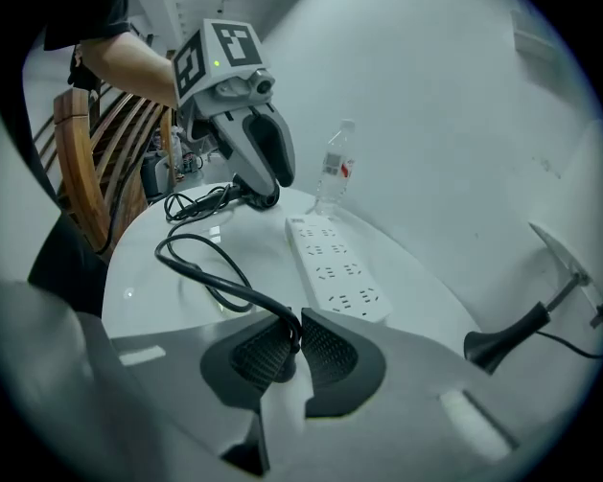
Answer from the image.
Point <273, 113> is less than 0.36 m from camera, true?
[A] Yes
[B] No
A
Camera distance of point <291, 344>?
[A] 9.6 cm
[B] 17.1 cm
A
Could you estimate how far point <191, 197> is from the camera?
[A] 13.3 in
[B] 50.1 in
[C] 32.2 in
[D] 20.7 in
A
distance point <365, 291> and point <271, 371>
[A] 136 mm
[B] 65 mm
A
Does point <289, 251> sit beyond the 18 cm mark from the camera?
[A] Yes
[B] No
A
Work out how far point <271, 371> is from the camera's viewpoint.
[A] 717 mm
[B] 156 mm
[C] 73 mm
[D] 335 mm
C
